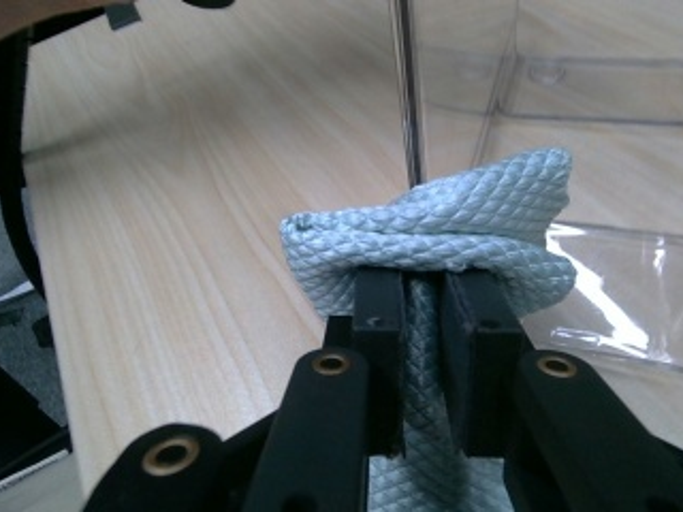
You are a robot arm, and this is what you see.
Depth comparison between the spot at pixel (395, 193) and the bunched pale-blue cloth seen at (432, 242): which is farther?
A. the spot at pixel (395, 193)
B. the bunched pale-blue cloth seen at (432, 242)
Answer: A
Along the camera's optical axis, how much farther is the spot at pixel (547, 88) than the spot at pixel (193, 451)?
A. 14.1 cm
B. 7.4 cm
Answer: A
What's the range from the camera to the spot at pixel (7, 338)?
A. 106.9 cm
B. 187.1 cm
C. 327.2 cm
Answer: A
